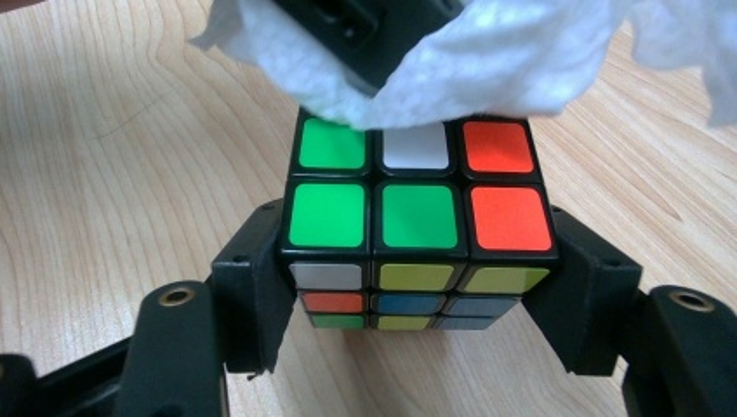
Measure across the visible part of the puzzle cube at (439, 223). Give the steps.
True size: about 4.9 cm
Opposite edges: (284, 218), (552, 227)
Size in the image = sqrt((552 - 284)^2 + (227 - 218)^2) = 268 px
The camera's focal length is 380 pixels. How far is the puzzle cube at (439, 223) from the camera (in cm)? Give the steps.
Distance from the camera = focal length * true size / size in the image = 380 * 4.9 / 268 = 6.9 cm
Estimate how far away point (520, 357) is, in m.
0.14
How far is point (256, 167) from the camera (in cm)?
17.8
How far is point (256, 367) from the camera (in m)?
0.07
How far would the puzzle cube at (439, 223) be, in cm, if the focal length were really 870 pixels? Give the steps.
Distance from the camera = focal length * true size / size in the image = 870 * 4.9 / 268 = 15.9 cm
